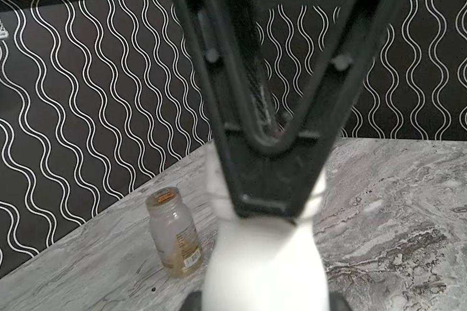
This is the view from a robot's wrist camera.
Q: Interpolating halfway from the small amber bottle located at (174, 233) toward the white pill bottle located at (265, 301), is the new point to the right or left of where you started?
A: Right
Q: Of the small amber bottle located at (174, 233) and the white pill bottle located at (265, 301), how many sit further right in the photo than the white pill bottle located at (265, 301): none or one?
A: None
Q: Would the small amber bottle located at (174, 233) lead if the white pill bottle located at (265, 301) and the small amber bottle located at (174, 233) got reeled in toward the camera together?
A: No
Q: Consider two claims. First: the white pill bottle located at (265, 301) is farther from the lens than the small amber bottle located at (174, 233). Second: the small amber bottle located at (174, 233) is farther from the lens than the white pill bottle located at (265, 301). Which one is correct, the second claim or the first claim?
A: The second claim
